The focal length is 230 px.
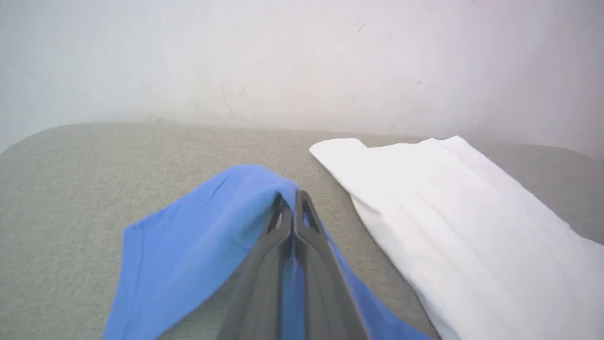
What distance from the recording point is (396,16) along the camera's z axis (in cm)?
37.5

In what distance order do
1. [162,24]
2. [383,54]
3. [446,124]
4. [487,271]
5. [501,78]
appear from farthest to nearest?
1. [446,124]
2. [501,78]
3. [383,54]
4. [162,24]
5. [487,271]

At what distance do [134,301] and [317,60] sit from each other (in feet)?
1.372

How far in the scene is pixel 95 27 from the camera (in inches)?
13.45

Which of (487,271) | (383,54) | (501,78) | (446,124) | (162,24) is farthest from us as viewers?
(446,124)

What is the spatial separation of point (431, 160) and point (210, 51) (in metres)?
0.391

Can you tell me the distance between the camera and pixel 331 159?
0.293m

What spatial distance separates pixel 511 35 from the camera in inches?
16.31

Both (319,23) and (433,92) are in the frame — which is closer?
(319,23)

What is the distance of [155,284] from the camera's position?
0.176 m

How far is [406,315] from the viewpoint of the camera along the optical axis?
18.1 cm

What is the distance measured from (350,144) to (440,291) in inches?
7.63

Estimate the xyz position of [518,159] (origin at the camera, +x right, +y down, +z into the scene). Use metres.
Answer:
(0.330, -0.005, 0.336)

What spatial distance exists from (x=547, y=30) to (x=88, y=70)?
0.853 metres

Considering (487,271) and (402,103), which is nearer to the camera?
(487,271)

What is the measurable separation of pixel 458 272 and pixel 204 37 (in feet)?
1.510

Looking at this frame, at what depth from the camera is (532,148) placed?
36.7 centimetres

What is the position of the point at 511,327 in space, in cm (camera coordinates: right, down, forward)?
(17.3, 13.5, 17.7)

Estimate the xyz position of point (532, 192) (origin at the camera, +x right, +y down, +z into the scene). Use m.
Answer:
(0.302, 0.038, 0.286)

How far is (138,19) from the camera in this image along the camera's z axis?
0.343 m

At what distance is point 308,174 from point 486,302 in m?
0.205

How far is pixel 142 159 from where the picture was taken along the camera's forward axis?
0.923 feet

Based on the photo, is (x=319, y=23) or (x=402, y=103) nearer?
(x=319, y=23)
